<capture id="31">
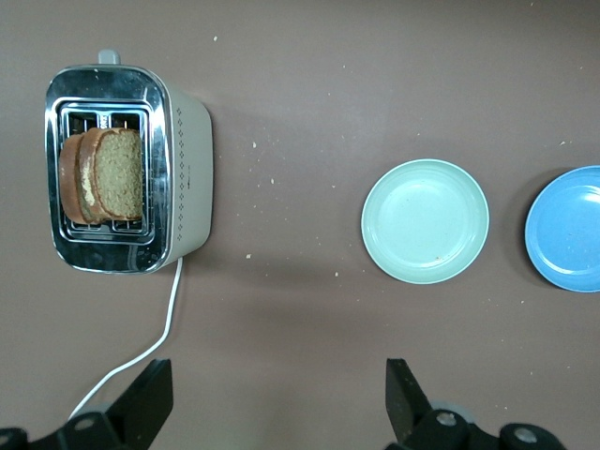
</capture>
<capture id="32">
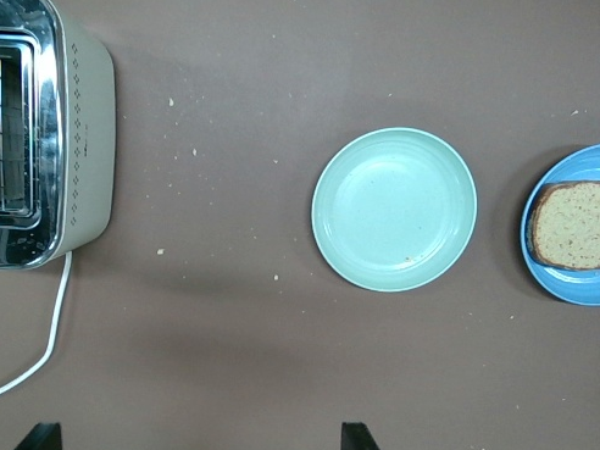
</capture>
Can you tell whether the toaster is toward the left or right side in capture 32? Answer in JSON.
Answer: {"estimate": "left"}
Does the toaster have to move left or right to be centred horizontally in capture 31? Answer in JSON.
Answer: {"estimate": "right"}
